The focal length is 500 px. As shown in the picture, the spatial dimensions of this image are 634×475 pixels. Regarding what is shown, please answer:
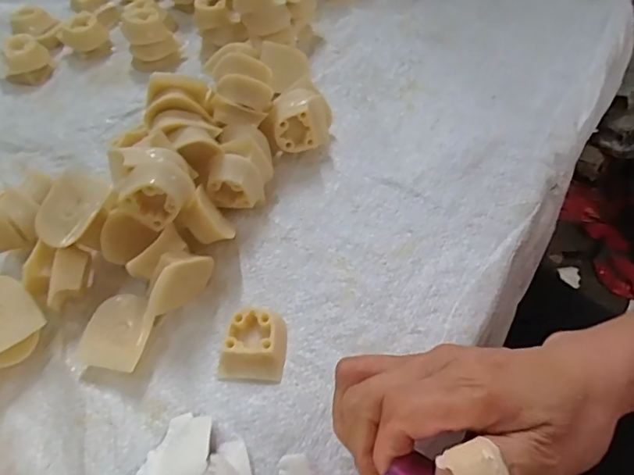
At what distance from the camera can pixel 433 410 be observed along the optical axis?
189 millimetres

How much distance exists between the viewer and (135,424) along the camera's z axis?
0.925 ft

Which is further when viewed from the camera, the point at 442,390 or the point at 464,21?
the point at 464,21

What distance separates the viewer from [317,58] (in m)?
0.470

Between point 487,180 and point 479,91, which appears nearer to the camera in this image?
point 487,180

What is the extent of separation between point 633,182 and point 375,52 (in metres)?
1.037

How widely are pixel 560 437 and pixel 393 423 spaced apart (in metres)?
0.063

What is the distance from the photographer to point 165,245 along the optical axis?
309 millimetres

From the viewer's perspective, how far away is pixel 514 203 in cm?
36.0

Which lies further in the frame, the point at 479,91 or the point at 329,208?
the point at 479,91

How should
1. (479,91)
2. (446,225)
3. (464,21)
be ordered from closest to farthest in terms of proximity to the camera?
(446,225) < (479,91) < (464,21)

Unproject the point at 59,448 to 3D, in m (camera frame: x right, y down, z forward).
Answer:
(-0.142, 0.117, 0.277)

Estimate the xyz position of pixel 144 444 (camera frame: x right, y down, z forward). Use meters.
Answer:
(-0.095, 0.114, 0.276)

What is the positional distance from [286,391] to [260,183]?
14.5 cm

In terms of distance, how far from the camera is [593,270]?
3.780ft

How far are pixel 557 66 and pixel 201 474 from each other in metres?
0.431

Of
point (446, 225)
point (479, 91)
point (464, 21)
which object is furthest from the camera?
point (464, 21)

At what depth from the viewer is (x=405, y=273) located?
33.2 cm

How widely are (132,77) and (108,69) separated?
3.3cm

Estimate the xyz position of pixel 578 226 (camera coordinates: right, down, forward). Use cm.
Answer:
(63.1, -2.7, 121.0)

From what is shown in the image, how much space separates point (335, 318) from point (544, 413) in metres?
0.146

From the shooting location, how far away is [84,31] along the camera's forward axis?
0.481m

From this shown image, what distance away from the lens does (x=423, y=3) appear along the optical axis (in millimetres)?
509
